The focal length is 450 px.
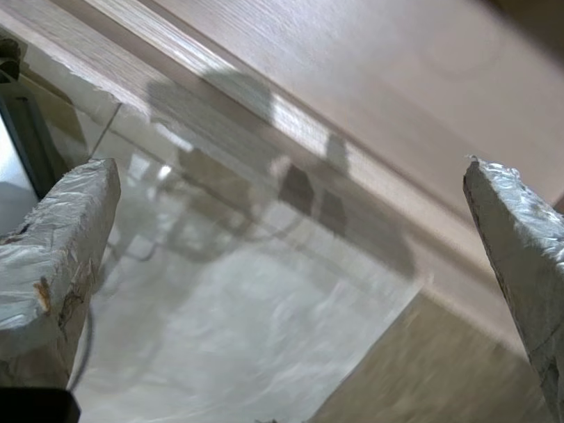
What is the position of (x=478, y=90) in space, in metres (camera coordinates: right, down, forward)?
(0.175, -0.108, 0.402)

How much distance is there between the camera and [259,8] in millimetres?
377

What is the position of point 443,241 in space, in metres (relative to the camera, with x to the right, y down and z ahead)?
(0.158, 0.030, 0.446)

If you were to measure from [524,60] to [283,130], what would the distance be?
0.22 m

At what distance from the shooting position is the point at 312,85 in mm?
396

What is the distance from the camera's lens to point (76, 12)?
0.37 m

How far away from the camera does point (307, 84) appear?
0.40 m

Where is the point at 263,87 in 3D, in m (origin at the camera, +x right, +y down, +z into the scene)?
(-0.017, -0.111, 0.397)

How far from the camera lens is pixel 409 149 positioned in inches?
16.43

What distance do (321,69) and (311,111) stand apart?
38 millimetres

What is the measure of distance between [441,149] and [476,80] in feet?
0.22

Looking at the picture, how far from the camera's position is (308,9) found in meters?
0.38

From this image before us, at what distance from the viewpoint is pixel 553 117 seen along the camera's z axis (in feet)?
1.35

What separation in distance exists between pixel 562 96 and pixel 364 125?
0.582 ft

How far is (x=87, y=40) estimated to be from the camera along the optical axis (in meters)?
0.38

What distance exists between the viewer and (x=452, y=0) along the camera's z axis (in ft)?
1.24

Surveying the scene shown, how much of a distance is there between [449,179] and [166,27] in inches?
11.55

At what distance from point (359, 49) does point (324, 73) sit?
3.7cm
